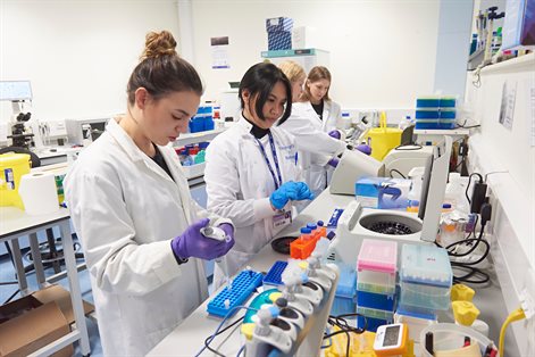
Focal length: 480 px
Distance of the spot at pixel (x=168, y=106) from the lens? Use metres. approx. 1.170 m
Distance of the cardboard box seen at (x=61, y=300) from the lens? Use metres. approx. 2.213 m
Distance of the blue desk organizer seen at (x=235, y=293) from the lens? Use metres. approx. 1.196 m
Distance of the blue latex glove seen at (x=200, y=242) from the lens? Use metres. approx. 1.120 m
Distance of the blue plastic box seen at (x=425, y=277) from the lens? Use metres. approx. 1.060 m
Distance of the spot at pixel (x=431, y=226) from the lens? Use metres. approx. 1.252 m
